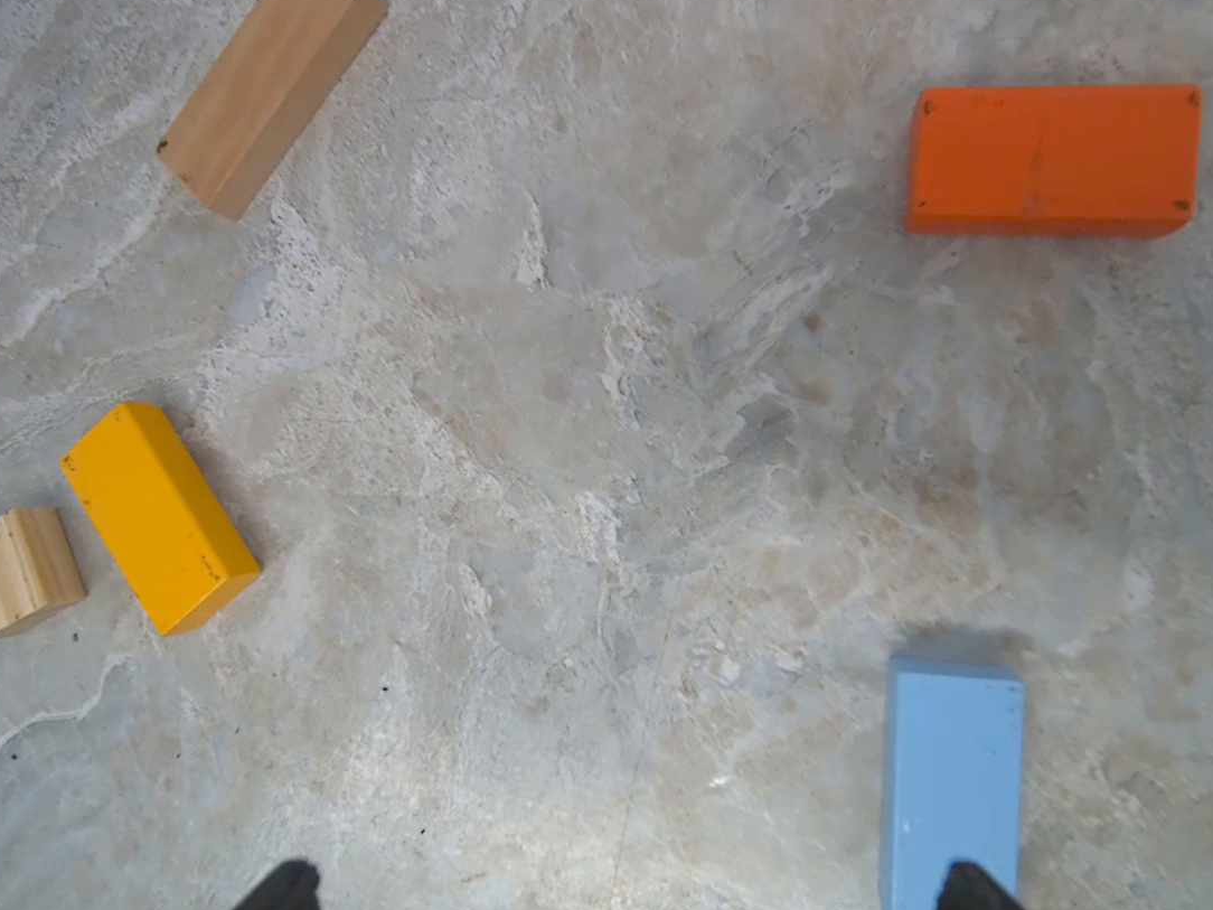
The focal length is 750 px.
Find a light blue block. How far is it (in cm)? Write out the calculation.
Pixel: (957, 768)
Endpoints: (884, 797), (1021, 802)
Size in pixels = sqrt((1021 - 884)^2 + (802 - 797)^2) = 137 px
Physical size: about 3.2 cm
Depth = focal length * physical size / size in pixels = 750 * 3.2 / 137 = 17.5 cm
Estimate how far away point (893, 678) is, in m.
0.191
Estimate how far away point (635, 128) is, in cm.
21.2
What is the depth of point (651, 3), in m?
0.212
